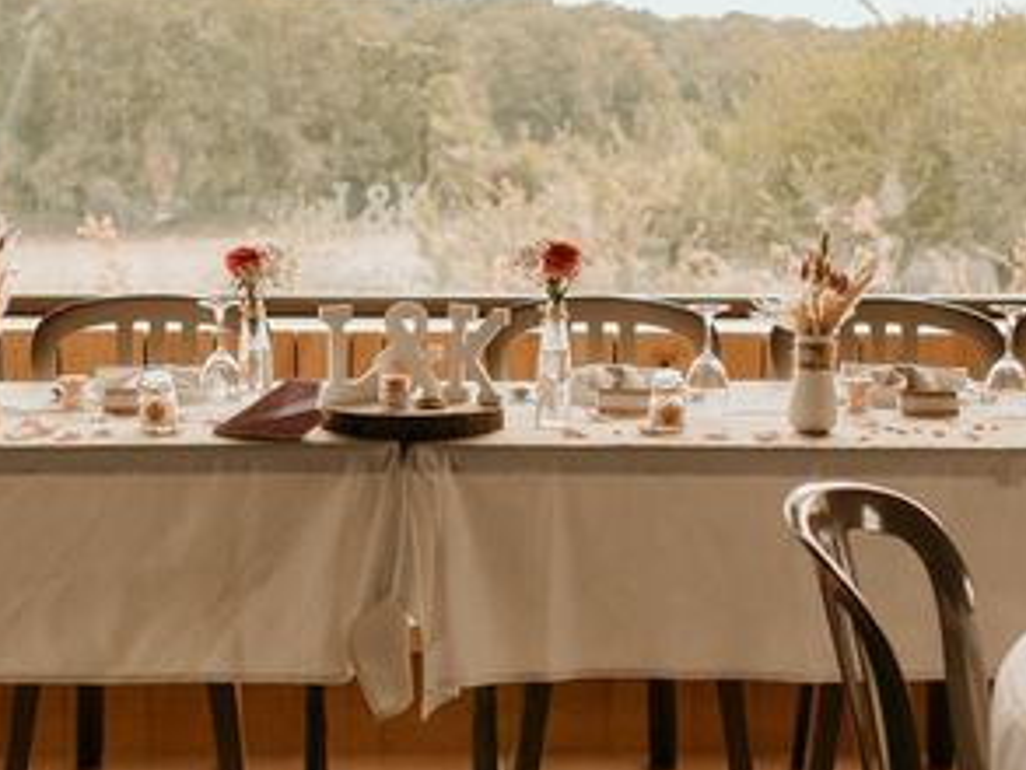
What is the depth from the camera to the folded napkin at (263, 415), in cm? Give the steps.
Edge pixels: (216, 425), (319, 421)
Physical size across the line of sight ≈ 18.3 cm
Apparent size = √((319 − 216)² + (425 − 421)²) = 103 px
Focal length ≈ 2230 px
Distance from the camera = focal length × physical size ÷ apparent size = 2230 × 18.3 ÷ 103 = 396.2 cm
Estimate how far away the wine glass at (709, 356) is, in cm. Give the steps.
Edge pixels: (698, 313), (714, 396)
Physical size across the line of sight ≈ 16.9 cm
Apparent size = √((714 − 698)² + (396 − 313)²) = 85 px
Distance from the camera = focal length × physical size ÷ apparent size = 2230 × 16.9 ÷ 85 = 443.4 cm
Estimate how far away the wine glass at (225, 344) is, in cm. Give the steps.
Edge pixels: (233, 299), (217, 401)
Physical size across the line of sight ≈ 20.5 cm
Apparent size = √((233 − 217)² + (401 − 299)²) = 103 px
Distance from the camera = focal length × physical size ÷ apparent size = 2230 × 20.5 ÷ 103 = 443.8 cm
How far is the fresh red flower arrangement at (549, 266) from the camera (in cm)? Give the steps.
Edge pixels: (556, 238), (556, 302)
Physical size across the line of sight ≈ 12.3 cm
Apparent size = 302 − 238 = 64 px
Distance from the camera = focal length × physical size ÷ apparent size = 2230 × 12.3 ÷ 64 = 428.6 cm
